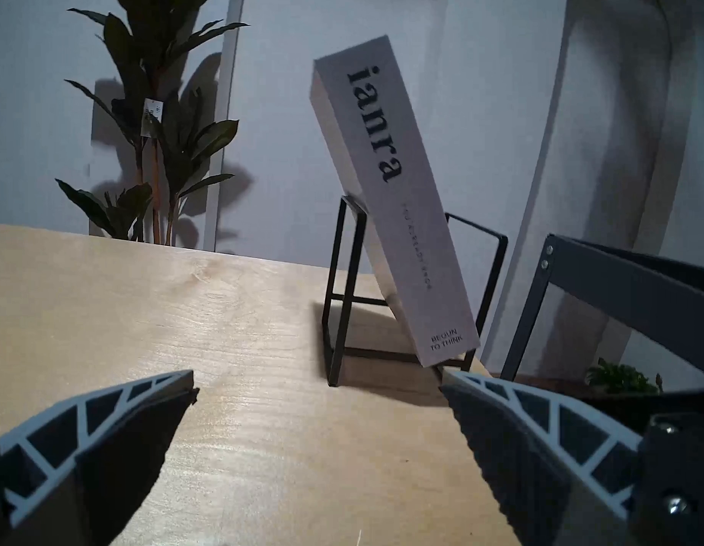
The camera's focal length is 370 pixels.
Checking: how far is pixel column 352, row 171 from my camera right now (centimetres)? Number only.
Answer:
24.1
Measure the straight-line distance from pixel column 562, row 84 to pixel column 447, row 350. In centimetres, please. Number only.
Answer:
183.2
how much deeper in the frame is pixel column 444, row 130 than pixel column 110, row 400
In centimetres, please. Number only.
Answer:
134.5
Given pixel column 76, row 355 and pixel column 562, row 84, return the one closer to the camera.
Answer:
pixel column 76, row 355
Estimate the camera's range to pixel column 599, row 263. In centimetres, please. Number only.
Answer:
41.2
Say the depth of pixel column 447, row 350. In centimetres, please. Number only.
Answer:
27.4
